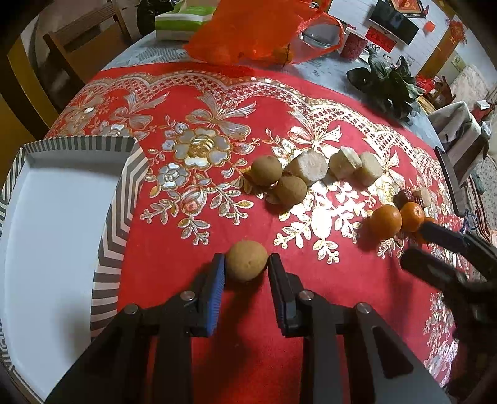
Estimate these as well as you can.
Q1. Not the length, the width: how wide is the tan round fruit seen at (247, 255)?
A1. 2.5 cm

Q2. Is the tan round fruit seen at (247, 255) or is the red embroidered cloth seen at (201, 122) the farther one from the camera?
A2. The red embroidered cloth

